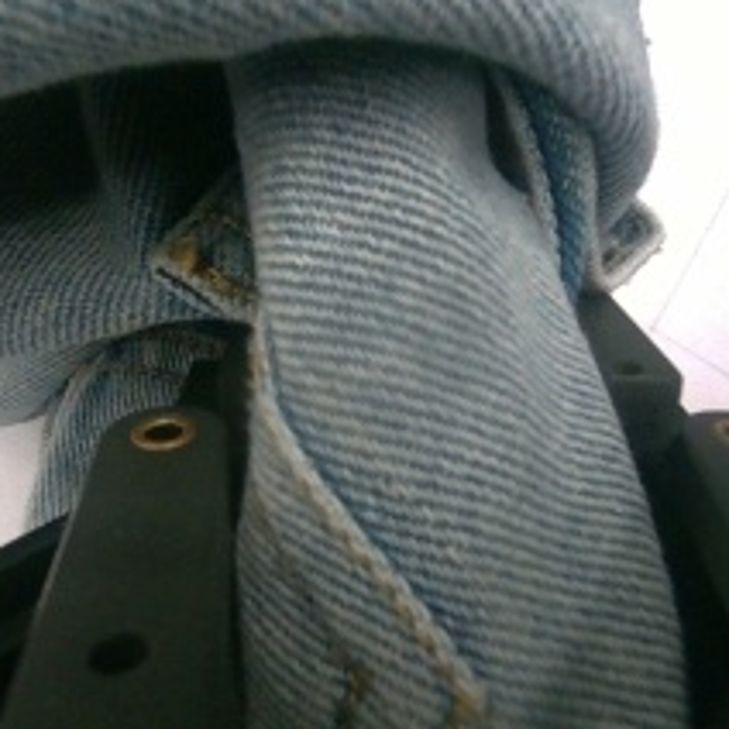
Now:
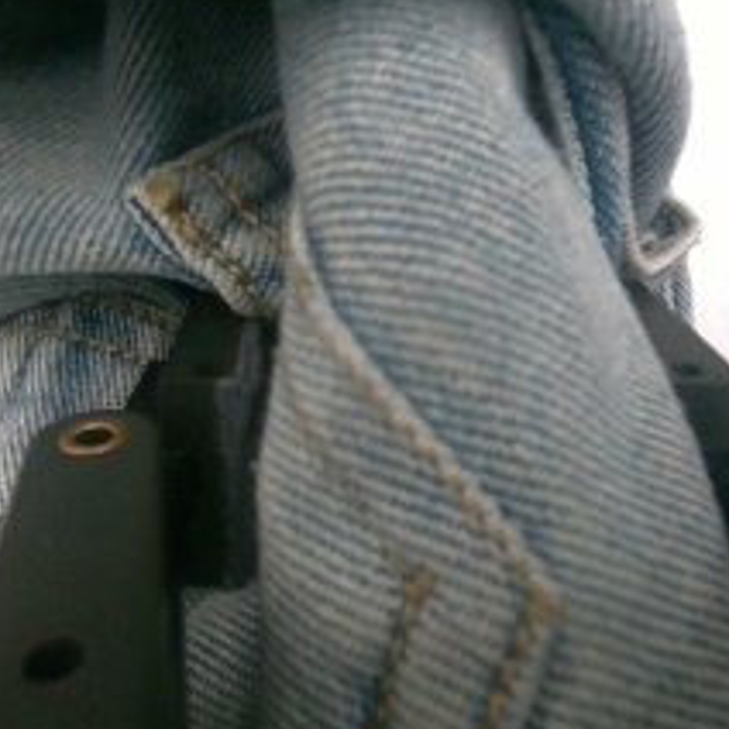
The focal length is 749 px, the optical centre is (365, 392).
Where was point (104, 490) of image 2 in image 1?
on the gripper
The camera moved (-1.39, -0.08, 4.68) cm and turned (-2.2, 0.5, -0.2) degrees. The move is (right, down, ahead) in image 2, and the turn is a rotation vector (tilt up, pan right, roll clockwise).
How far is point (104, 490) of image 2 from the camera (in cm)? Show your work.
Match in image 1: it moves with the camera, so can't triangulate
Depth by eye ≈ 6.9 cm
